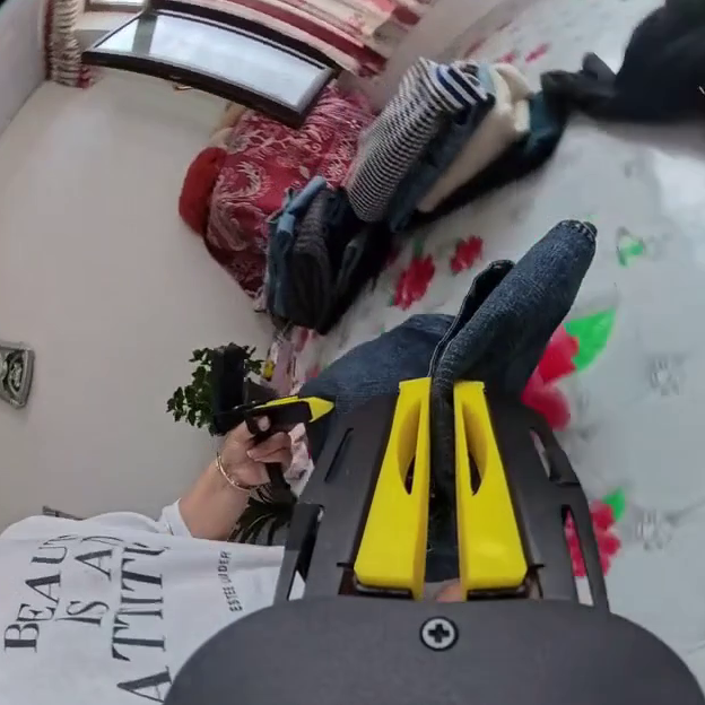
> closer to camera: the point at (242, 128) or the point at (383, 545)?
the point at (383, 545)
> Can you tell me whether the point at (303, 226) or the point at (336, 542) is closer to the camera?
the point at (336, 542)
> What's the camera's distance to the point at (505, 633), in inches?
around 1.4 inches
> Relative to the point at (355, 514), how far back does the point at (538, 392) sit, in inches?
around 11.6 inches
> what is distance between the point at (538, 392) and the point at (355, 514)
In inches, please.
around 15.0 inches
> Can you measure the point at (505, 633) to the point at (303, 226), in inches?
around 39.9 inches
